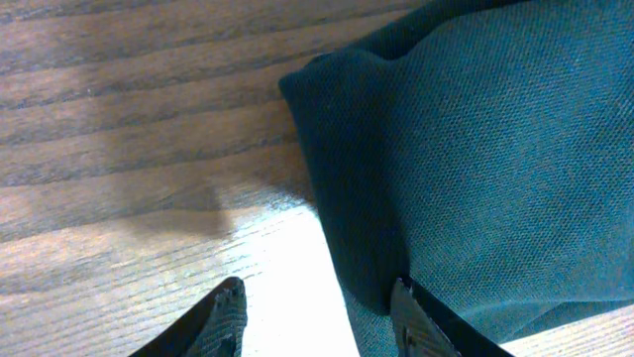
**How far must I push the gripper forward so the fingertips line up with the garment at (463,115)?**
0.7in

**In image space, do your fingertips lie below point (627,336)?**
no

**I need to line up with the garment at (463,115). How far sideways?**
right by 1.6in

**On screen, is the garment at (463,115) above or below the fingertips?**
above

